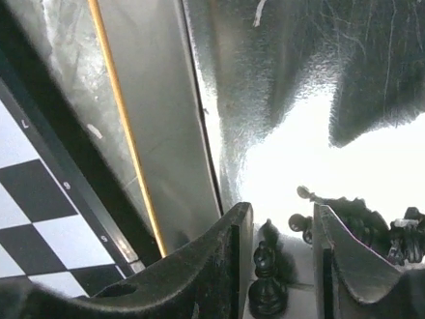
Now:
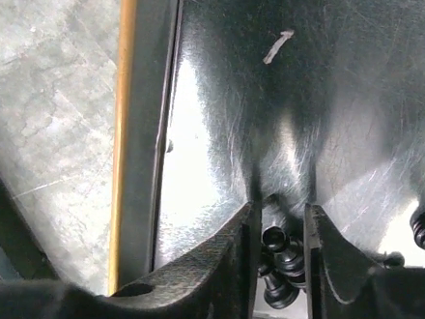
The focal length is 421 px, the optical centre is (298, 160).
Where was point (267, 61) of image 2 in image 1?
[256, 24]
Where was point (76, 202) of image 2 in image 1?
hidden
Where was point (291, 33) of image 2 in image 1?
out of view
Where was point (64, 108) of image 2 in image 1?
hidden
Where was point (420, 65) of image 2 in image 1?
out of view
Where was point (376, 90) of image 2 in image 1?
[354, 27]
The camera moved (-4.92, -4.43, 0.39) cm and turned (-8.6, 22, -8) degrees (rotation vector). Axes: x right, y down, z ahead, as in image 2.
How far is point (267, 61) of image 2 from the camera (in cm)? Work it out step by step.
In image 1: (256, 24)
Lens distortion: small
With the camera's turn undone = (256, 24) rotated by (8.6, -22, 8) degrees = (97, -90)
Parallax in x = 97 − 267 = -170 px
Pixels from centre = 97 − 298 = -201 px
Depth = (focal length × move right − pixels from centre × move ahead) / parallax = (421 × (-4.92) − (-201) × 0.39) / (-170) = (-2071.32 − (-78.39)) / (-170) = -1992.93 / (-170) = 11.7 cm
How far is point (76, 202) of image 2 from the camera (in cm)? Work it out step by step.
In image 1: hidden, so can't triangulate
Depth ≈ 15.5 cm
